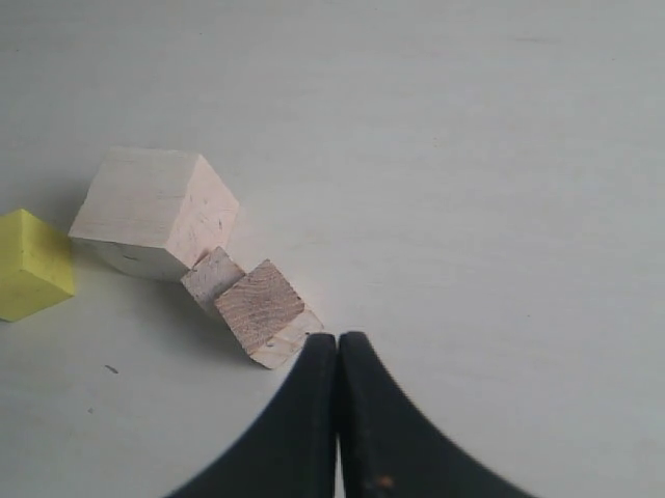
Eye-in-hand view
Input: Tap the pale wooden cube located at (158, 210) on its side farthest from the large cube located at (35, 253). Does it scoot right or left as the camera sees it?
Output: Left.
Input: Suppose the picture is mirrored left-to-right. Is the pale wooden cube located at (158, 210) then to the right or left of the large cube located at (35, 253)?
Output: Left.
